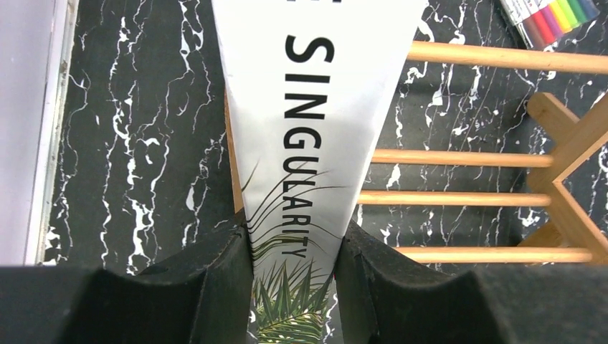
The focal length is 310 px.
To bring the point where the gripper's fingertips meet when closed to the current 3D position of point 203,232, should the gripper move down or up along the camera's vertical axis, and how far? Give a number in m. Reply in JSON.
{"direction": "down", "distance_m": 0.048}

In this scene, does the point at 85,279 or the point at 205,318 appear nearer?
the point at 85,279

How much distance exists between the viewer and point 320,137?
8.5cm

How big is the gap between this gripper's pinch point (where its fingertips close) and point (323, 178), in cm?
5.7

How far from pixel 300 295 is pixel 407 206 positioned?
0.860 feet

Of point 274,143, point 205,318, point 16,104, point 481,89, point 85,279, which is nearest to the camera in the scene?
point 85,279

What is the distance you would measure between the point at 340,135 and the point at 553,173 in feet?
1.22

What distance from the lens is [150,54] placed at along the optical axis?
34.1 cm

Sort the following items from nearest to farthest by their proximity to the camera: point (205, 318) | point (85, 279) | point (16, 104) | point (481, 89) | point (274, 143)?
point (85, 279) → point (205, 318) → point (274, 143) → point (16, 104) → point (481, 89)

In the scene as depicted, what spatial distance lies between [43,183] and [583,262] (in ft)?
1.87

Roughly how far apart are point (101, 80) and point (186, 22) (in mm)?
114

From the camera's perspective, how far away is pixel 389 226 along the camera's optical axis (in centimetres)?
37.9

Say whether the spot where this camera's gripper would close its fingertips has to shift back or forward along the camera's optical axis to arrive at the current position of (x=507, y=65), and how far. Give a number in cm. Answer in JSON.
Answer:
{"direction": "forward", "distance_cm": 10.4}

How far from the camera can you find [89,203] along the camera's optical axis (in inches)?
13.47

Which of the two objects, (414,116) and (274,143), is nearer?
(274,143)

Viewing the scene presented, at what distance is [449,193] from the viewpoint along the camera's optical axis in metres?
0.34

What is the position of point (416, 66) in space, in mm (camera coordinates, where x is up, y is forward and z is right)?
(132, 373, 144)

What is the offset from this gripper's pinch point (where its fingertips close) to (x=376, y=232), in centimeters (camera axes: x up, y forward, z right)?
(-5.2, 22.8, 9.7)

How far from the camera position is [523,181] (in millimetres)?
394

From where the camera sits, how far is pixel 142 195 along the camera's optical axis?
1.140ft

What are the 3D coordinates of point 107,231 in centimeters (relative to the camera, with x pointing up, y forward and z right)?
(-6.3, 34.6, -21.4)

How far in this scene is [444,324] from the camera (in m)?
0.04

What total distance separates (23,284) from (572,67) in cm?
35.6

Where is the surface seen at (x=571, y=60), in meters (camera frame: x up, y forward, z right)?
(0.095, 0.254, 0.227)

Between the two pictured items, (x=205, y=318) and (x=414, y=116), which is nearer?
(x=205, y=318)

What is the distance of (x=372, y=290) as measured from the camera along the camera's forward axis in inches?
2.69

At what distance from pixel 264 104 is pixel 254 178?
0.088 ft
